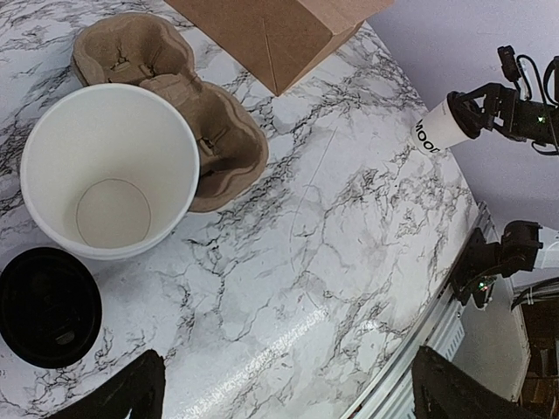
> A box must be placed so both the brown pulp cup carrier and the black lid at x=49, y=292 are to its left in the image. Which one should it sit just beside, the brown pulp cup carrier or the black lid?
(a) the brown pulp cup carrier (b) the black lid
a
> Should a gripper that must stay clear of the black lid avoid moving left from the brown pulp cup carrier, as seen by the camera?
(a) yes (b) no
a
